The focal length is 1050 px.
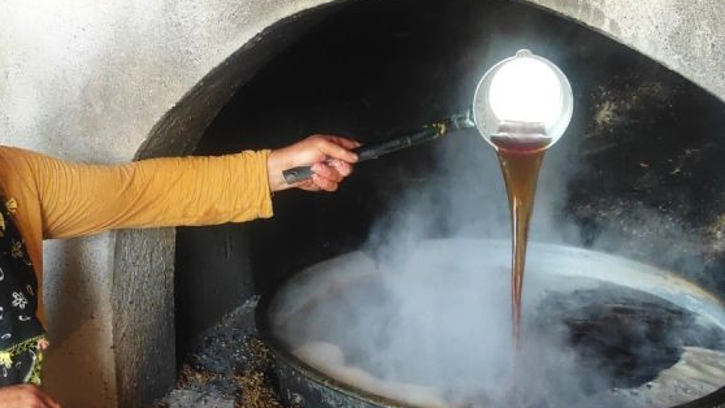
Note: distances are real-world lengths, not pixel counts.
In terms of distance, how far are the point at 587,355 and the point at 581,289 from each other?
15.6 inches

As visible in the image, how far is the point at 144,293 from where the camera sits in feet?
8.36

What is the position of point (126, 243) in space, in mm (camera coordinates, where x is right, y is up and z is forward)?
(-548, -93, 2442)

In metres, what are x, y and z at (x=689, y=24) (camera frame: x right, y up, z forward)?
(0.55, 0.30, 1.80)

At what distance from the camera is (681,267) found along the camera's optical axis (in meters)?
2.99

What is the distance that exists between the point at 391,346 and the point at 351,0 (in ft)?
2.72

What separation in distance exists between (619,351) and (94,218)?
1.22 metres

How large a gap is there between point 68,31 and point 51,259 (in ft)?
1.71

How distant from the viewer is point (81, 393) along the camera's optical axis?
2496 millimetres

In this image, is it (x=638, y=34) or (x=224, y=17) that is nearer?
(x=638, y=34)

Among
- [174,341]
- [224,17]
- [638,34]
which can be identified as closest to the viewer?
[638,34]

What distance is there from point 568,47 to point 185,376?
1.33m

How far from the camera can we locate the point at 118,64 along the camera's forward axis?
2282 mm

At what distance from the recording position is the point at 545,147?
2139 mm

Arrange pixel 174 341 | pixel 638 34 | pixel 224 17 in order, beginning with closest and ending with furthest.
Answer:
pixel 638 34
pixel 224 17
pixel 174 341

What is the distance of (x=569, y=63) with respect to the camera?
9.26 ft

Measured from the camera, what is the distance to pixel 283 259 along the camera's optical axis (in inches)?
132

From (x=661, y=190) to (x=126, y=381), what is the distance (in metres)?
1.53

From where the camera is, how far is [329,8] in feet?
7.02

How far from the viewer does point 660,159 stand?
9.48ft

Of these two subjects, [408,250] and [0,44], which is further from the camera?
[408,250]

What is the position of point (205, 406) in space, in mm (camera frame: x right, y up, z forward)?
(-390, -503, 2584)

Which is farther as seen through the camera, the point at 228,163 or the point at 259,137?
the point at 259,137
